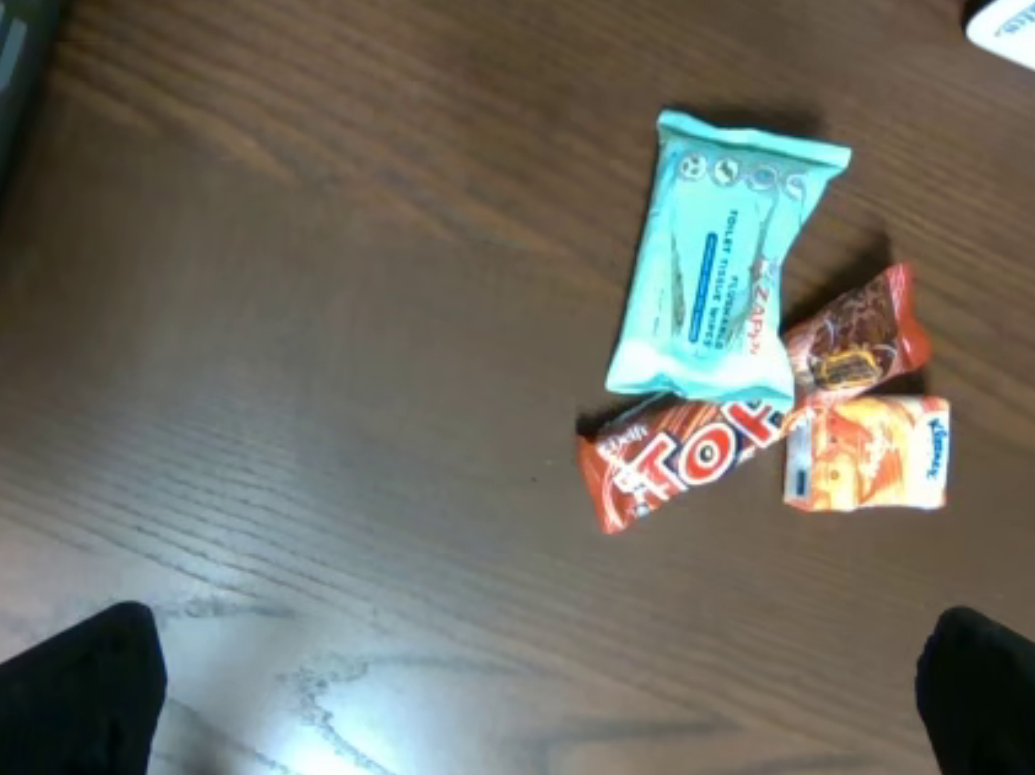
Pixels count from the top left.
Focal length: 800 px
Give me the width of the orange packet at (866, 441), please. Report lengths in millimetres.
51 millimetres

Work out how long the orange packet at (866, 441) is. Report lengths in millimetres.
74 millimetres

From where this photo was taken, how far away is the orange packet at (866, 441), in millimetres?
371 millimetres

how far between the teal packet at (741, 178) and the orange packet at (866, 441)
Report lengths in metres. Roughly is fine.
0.14 metres

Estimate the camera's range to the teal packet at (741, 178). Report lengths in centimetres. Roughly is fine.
35 centimetres

